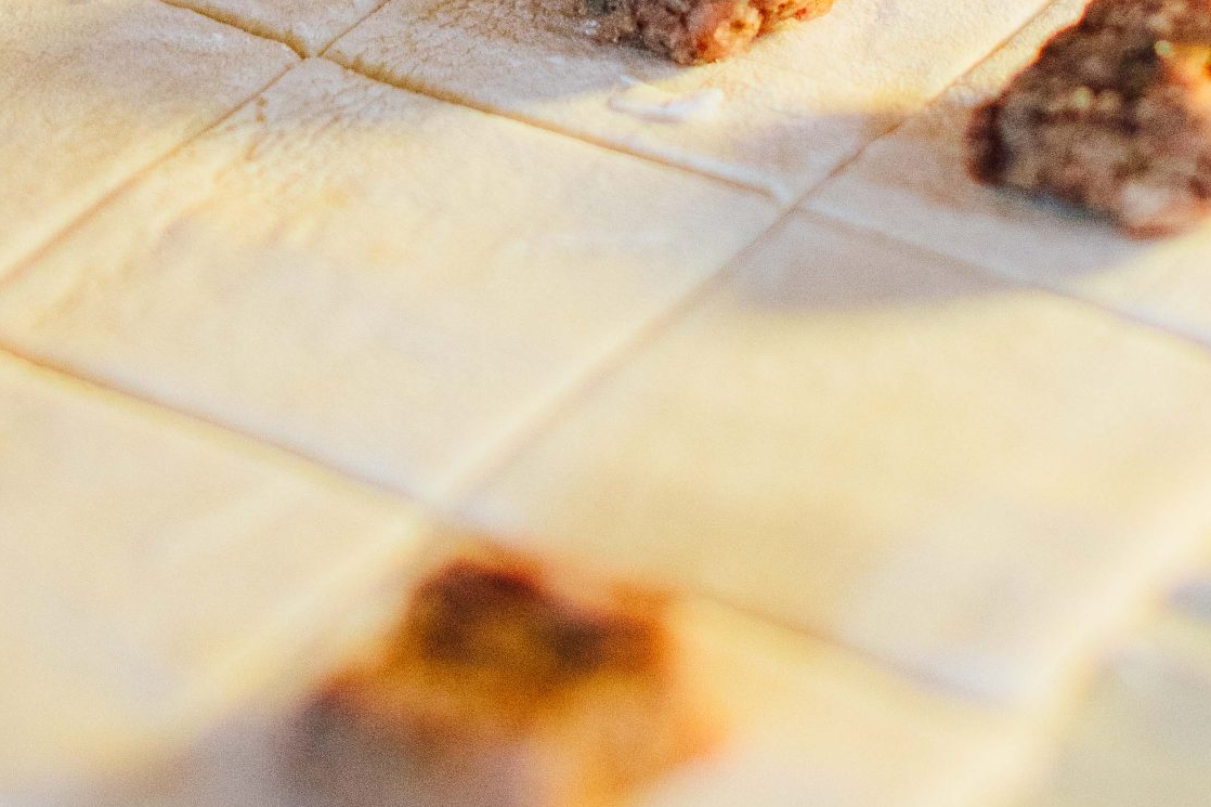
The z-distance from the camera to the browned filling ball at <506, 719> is twenty-nine centimetres.
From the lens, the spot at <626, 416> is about thirty-three centimetres away.
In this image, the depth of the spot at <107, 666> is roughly thirty-one centimetres.
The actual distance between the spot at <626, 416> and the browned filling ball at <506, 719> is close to four centimetres.
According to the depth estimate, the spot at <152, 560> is thirty-two centimetres from the camera.
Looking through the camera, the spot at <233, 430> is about thirty-three centimetres away.
